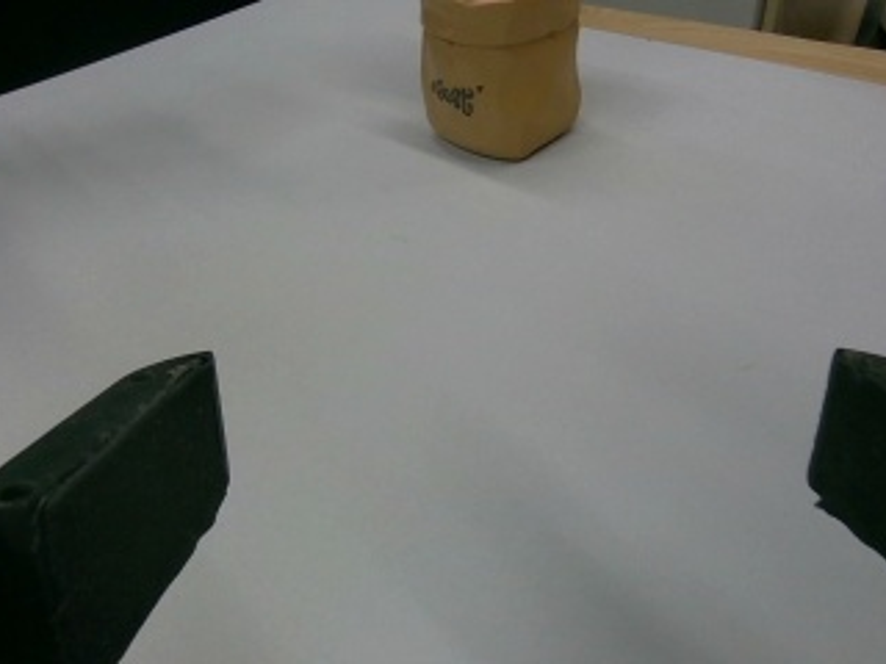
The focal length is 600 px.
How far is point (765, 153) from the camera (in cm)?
28.4
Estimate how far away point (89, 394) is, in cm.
22.6
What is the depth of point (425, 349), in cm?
22.1
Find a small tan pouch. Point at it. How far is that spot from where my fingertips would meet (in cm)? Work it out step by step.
Where the fingertips would meet: at (508, 366), depth ~ 11.2 cm
Small tan pouch: at (499, 87), depth ~ 28.2 cm
Ahead = object depth - fingertip depth = 28.2 - 11.2 = 17.0 cm
Right of the fingertips ~ 0.9 cm
Down from the fingertips ~ -12.1 cm
Straight-line distance = sqrt(ahead**2 + right**2 + down**2) = sqrt(17.0**2 + 0.9**2 + (-12.1)**2) = 20.9 cm
